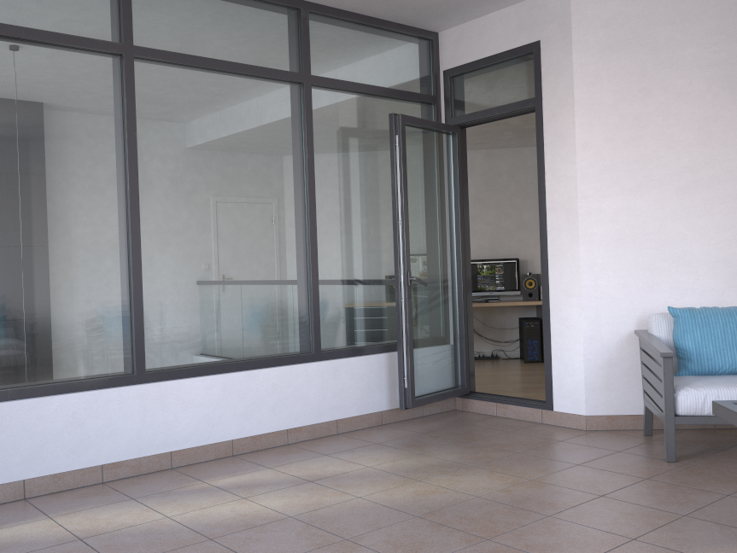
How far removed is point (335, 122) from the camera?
5.19 m

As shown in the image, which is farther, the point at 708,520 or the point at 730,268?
the point at 730,268

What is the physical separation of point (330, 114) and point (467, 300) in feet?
5.85

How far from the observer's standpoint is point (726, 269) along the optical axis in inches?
191

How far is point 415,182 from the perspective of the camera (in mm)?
5316

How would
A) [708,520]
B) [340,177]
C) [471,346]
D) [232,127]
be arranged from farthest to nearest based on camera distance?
[471,346], [340,177], [232,127], [708,520]

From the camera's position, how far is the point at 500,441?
186 inches

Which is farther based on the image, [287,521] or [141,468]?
[141,468]

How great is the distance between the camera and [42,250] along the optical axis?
12.9 feet

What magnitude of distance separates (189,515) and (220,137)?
7.45 feet

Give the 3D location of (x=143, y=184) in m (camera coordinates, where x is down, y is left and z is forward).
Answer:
(-0.52, 1.28, 4.29)

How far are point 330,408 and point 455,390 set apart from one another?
40.5 inches

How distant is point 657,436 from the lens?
4.72 meters

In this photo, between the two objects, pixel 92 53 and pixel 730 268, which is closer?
pixel 92 53

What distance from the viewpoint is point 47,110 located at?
3.95 m

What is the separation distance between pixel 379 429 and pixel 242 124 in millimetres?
2229

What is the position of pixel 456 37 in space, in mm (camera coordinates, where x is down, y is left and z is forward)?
(-1797, -659, 5691)

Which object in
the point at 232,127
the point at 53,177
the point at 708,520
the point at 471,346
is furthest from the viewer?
the point at 471,346

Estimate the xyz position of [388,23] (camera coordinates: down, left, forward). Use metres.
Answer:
(-1.84, -0.14, 5.49)

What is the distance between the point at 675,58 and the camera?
4.87 m

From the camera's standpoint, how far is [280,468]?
13.9ft

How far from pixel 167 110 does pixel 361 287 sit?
179 cm

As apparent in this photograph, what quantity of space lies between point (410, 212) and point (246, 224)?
1.19 meters
